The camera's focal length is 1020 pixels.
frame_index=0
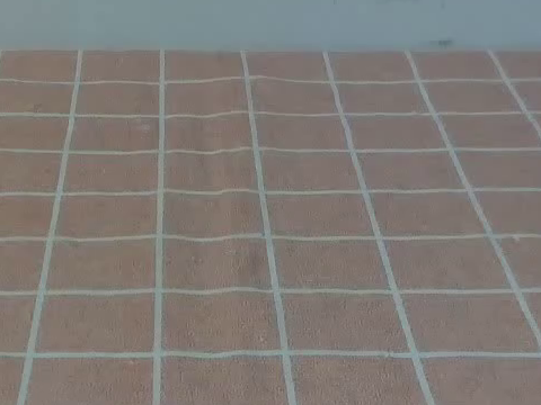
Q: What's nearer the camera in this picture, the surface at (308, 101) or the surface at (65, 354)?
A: The surface at (65, 354)
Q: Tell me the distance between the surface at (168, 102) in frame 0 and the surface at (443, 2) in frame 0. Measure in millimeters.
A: 176 millimeters
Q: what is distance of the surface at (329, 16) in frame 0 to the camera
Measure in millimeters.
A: 613 millimeters
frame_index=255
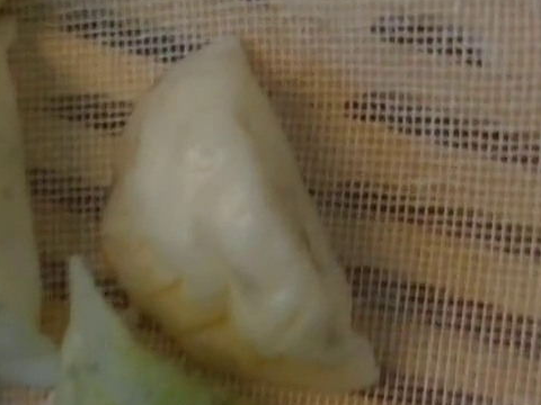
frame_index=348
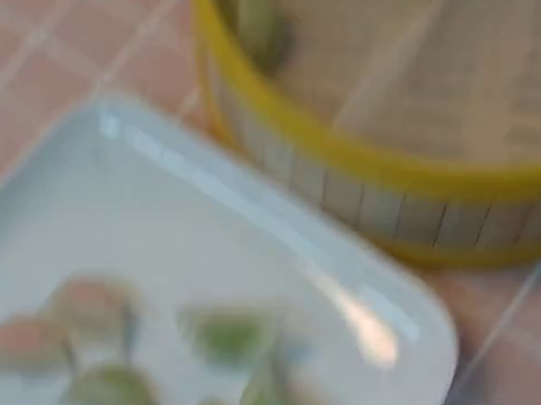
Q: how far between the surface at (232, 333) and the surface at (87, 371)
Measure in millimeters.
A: 71 millimeters
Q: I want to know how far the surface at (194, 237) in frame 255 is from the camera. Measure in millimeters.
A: 146 millimeters
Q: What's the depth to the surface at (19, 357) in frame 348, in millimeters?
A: 469 millimeters
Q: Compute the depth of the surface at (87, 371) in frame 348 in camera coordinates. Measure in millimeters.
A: 465 millimeters
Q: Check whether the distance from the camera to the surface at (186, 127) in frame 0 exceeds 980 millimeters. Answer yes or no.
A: No
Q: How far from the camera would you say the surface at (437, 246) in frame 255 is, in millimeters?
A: 160 millimeters
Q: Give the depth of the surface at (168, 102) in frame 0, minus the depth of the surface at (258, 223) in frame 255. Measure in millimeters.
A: 408 millimeters
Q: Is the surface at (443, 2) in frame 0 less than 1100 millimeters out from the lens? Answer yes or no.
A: Yes
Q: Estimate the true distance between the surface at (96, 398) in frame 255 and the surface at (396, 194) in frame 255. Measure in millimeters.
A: 55 millimeters
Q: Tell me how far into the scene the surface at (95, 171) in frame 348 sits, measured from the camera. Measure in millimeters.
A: 522 millimeters
